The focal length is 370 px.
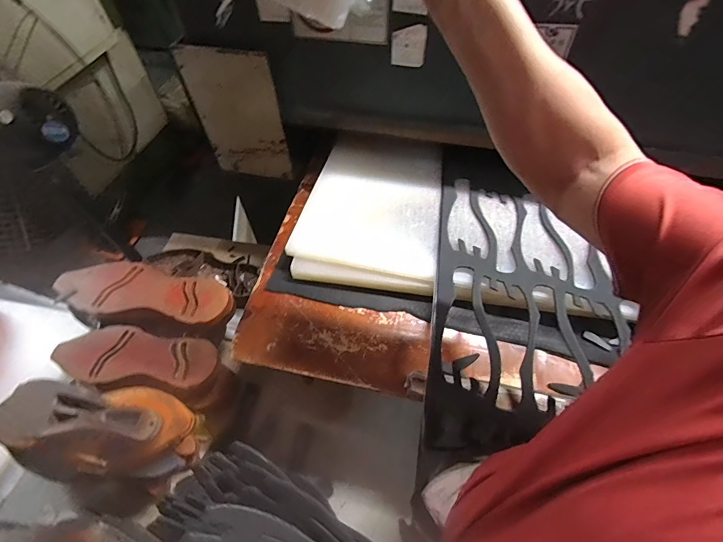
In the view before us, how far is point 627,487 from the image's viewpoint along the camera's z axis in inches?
8.75

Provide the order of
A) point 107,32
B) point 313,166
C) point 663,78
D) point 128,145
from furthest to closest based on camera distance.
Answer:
point 128,145, point 107,32, point 313,166, point 663,78

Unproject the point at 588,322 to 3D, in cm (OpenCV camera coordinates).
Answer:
(35.0, 7.9, 56.9)

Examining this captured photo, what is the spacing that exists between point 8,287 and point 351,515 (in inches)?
54.56

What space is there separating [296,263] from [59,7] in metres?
1.41

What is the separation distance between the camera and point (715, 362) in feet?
0.73

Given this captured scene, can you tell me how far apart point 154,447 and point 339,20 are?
65.1 cm

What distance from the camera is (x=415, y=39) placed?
551 mm

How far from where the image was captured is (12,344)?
1.10m

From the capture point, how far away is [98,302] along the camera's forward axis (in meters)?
0.67

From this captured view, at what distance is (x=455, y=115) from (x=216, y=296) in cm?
51.9

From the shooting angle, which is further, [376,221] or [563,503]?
[376,221]

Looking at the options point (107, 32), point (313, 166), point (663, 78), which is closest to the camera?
point (663, 78)

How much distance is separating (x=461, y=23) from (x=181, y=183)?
6.867 feet

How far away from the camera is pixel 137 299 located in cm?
67.2

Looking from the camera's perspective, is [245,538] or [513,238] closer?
[245,538]

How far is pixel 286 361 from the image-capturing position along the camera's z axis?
54.5 cm

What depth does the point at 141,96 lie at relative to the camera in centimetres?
175.6

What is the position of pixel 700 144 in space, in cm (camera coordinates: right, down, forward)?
(52.7, -19.7, 57.4)

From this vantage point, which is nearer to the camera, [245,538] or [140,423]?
[245,538]

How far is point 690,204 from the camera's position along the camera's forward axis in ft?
0.88

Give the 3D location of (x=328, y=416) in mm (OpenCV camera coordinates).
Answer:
(-61, 271, 689)

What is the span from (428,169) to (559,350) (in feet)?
1.24
